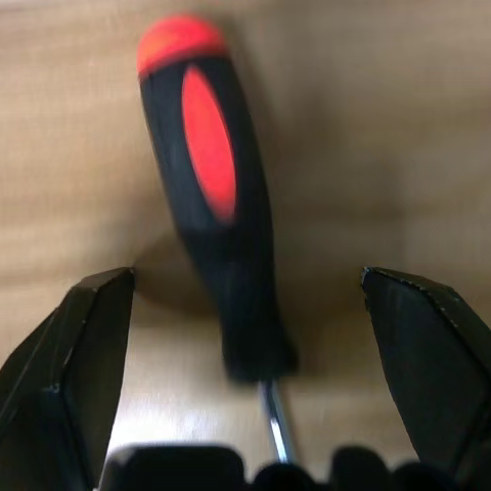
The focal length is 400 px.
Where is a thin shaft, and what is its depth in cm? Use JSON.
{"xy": [277, 425], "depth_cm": 10.4}
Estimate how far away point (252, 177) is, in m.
0.093
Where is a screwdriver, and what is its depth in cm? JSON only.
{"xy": [198, 118], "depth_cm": 9.0}
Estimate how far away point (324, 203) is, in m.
0.109
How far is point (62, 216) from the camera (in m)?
0.111
